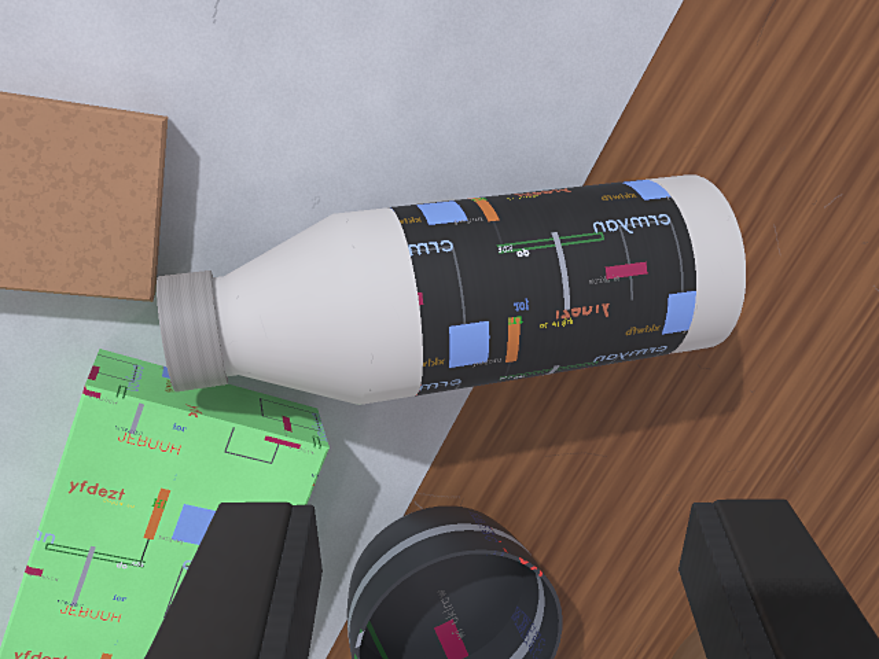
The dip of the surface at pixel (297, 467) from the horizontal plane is 0°.
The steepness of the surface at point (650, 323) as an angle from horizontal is 17°.
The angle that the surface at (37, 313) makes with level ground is 0°.
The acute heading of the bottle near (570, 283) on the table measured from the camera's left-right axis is 4°.
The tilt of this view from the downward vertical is 23°.
